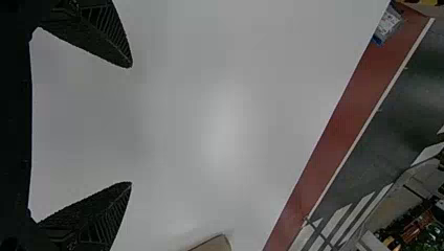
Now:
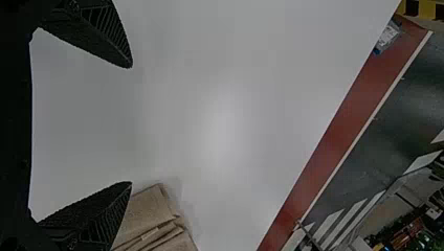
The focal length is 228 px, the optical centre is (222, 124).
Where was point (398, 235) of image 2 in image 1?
[408, 228]
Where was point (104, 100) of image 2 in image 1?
[98, 84]
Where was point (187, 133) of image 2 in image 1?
[188, 119]
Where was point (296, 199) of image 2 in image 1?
[303, 195]
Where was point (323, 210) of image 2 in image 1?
[330, 205]
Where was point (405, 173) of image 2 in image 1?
[413, 164]
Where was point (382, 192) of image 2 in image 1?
[390, 185]
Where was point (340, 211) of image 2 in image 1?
[348, 206]
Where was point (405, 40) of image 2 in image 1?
[407, 28]
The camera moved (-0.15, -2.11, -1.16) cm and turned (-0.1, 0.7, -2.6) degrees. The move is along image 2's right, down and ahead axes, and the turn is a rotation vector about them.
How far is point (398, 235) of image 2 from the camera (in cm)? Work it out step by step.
In image 1: (408, 228)
Lens distortion: small
Without the rotation = (408, 228) rotated by (0.1, -0.7, 2.6) degrees = (398, 235)
Shift in x = 398 - 398 = 0 px, too small to triangulate
Depth by eye ≈ 852.8 cm
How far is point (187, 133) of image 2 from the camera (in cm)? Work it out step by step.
In image 1: (188, 119)
Lens distortion: small
Without the rotation = (188, 119) rotated by (0.1, -0.7, 2.6) degrees = (185, 117)
Shift in y = 117 - 133 = -16 px
Pixels from centre = 117 - 124 = -7 px
Depth = (focal length × move down - pixels from centre × move ahead) / shift = (228 × (-2.11) - (-7) × (-1.16)) / (-16) = (-481.08 - 8.12) / (-16) = -489.2 / (-16) = 30.6 cm
